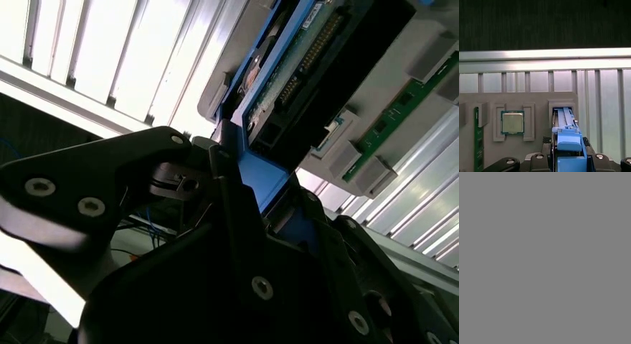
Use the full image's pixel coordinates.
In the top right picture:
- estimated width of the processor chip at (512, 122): 36 millimetres
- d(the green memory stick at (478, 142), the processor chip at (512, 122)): 60 millimetres
